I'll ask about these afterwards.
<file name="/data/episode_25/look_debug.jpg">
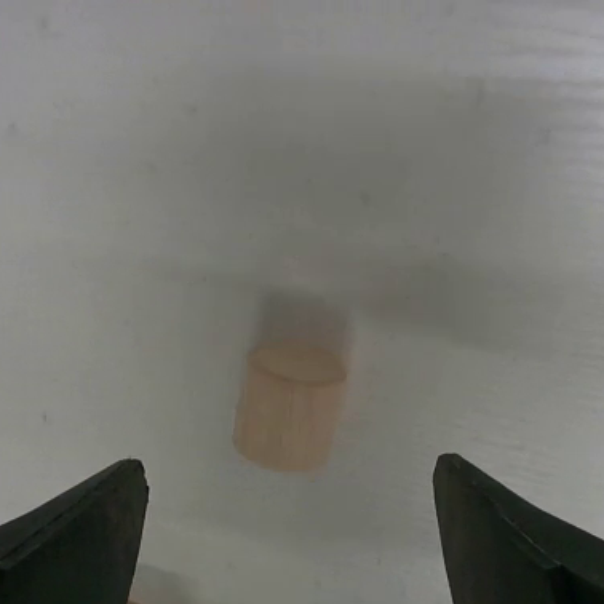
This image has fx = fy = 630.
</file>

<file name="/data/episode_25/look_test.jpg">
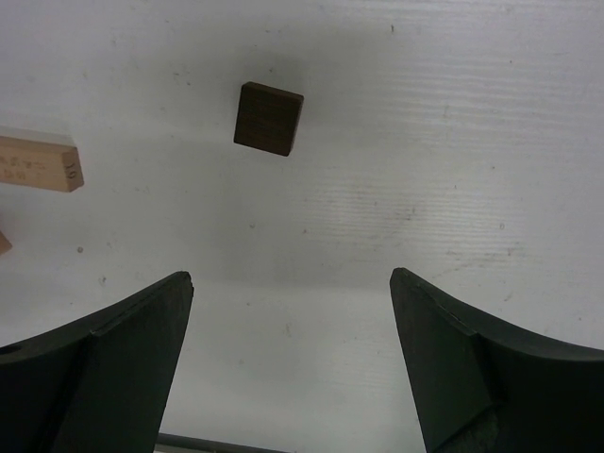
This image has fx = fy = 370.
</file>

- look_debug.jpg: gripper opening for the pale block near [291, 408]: 3.1 cm.
